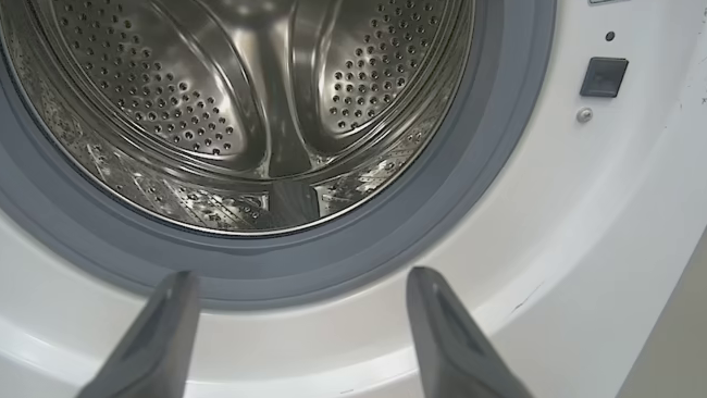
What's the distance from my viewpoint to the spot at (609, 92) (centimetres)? 34.1 cm
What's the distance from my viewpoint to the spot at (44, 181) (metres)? 0.361 m
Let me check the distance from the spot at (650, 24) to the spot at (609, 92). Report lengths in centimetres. 4.3 cm
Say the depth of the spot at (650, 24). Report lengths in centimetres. 32.1 cm
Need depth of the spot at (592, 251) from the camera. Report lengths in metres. 0.377 m
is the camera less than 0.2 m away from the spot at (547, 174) no
